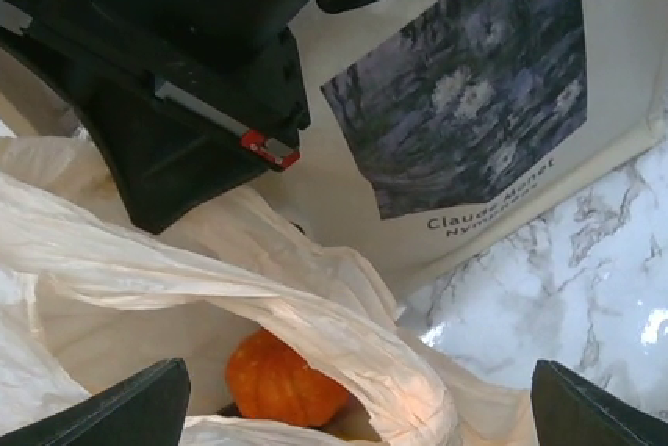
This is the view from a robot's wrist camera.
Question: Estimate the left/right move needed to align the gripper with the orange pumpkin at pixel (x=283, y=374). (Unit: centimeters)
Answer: left 5.0 cm

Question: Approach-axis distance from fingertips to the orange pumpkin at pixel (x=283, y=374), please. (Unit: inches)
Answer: approx. 4.2 in

